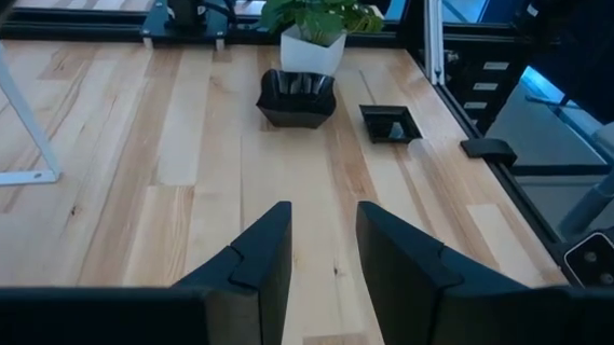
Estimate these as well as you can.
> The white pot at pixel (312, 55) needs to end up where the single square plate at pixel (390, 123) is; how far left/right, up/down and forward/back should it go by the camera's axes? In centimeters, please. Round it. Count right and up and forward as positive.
[9, -9, -2]
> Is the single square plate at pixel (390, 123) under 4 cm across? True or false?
false
